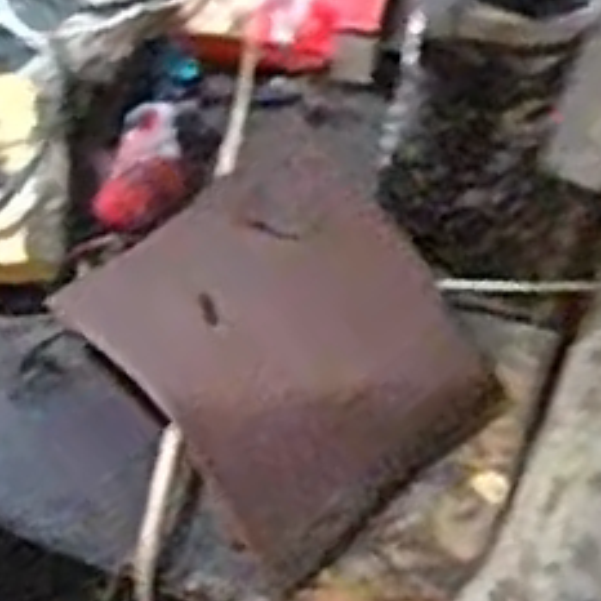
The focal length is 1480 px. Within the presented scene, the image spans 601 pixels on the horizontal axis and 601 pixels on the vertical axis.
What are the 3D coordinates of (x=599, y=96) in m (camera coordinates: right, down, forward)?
(0.180, -0.124, 0.916)

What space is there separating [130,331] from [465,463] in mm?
195

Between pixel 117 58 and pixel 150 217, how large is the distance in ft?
0.348

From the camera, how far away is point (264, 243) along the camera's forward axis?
33.39 inches

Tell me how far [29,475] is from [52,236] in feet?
0.456

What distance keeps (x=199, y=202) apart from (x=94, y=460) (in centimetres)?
16.7

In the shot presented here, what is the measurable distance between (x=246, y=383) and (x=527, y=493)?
0.520ft

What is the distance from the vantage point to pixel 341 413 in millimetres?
814

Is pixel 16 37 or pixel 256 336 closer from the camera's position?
pixel 256 336

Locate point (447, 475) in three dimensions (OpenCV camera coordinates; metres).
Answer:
(0.078, 0.094, 0.810)

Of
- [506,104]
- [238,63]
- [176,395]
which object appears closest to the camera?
[506,104]

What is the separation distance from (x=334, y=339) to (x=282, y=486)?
0.087 metres

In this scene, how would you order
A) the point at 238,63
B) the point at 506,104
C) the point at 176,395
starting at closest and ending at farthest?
the point at 506,104 → the point at 176,395 → the point at 238,63

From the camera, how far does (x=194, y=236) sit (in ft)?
2.791

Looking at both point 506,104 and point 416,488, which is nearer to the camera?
point 506,104

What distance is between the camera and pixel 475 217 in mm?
864

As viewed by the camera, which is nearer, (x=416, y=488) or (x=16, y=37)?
(x=416, y=488)

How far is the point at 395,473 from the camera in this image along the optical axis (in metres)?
0.808

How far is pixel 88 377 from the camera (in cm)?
81.5

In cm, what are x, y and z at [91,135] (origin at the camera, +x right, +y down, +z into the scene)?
(-13.4, -10.7, 94.5)

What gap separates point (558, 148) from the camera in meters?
0.891

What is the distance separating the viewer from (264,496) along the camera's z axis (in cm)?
79.6

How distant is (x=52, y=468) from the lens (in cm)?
79.3
